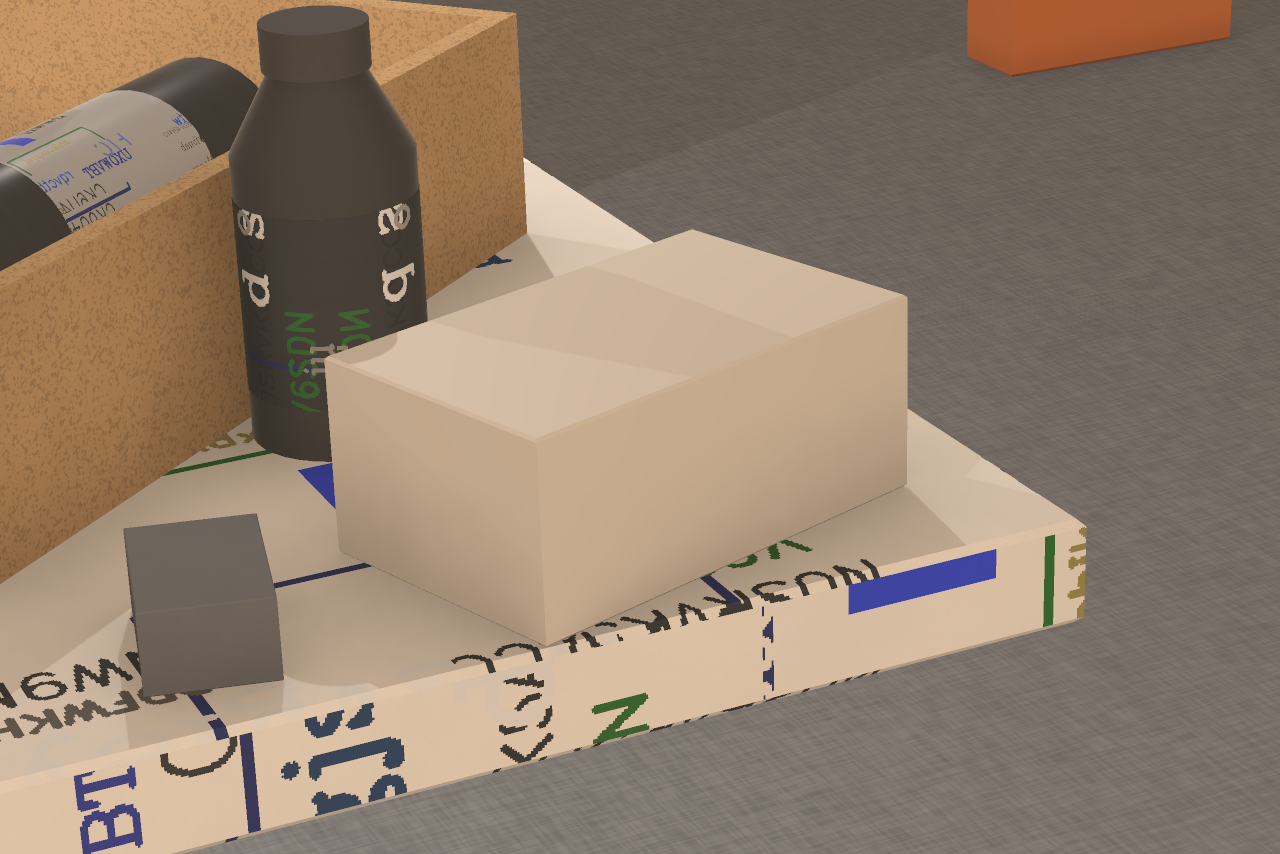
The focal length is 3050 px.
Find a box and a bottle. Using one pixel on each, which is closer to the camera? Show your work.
Box: pixel (617, 430), depth ≈ 72.8 cm
Bottle: pixel (320, 220), depth ≈ 81.3 cm
Compare the depths: 72.8 < 81.3
Answer: box
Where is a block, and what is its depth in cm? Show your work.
Pixel: (203, 605)
Opposite edges: (132, 613), (275, 595)
Size in the image = √((275 - 132)² + (613 - 595)²) = 144 px
Physical size ≈ 3.3 cm
Distance from the camera = focal length × physical size / size in the image = 3050 × 3.3 / 144 = 69.9 cm
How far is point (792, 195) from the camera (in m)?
3.078
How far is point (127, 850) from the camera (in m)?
0.698
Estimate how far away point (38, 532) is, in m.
0.786
